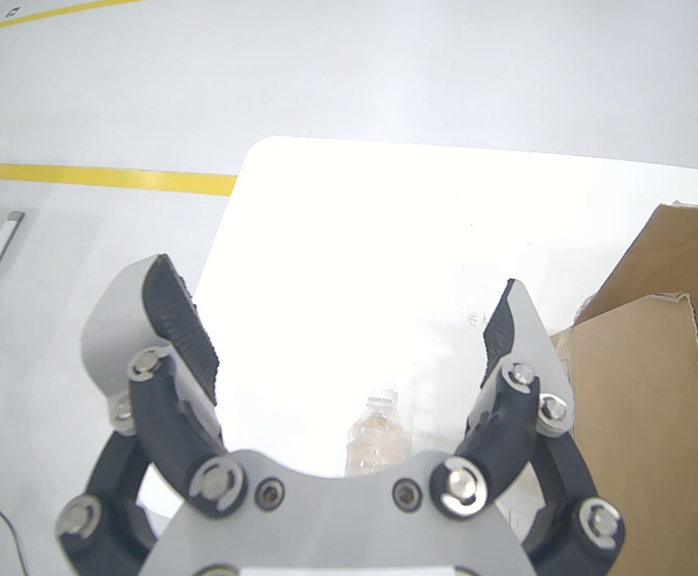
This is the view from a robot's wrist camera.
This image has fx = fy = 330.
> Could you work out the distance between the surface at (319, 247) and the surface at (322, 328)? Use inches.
4.8 inches
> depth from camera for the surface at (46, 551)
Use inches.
37.3 inches
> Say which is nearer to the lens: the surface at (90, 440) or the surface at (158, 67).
The surface at (90, 440)
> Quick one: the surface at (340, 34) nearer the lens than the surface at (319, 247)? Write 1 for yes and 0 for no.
0
